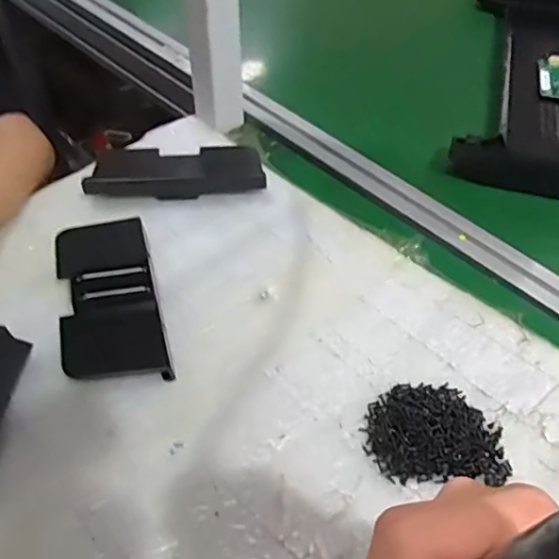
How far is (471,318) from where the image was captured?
0.461 metres

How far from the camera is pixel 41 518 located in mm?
345

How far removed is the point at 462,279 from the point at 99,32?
2.119 ft

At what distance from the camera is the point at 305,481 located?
0.367 metres

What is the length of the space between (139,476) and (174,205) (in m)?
0.267

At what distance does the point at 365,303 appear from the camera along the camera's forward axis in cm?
47.1

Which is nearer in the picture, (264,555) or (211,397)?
(264,555)

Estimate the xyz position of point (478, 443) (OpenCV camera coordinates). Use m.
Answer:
(0.135, 0.111, 0.378)

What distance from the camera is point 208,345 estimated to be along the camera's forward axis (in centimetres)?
43.8

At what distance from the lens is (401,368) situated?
42.7cm

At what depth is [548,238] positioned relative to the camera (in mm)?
590

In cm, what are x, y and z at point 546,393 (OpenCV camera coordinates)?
(19.8, 8.5, 41.4)

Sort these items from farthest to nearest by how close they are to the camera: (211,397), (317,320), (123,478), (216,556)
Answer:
(317,320)
(211,397)
(123,478)
(216,556)

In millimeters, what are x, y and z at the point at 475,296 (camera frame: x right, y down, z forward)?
(168, 15, 483)

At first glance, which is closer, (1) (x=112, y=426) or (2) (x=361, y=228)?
(1) (x=112, y=426)

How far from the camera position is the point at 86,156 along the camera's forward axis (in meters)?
1.510

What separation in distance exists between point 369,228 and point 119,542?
13.46 inches

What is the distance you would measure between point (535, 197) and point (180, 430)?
423mm

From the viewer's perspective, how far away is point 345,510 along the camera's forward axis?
35.6 cm

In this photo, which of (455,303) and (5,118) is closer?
(455,303)

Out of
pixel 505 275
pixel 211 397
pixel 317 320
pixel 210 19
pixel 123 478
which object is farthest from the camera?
pixel 210 19

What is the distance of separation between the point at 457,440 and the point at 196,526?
0.586 ft

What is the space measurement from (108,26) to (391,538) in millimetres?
836
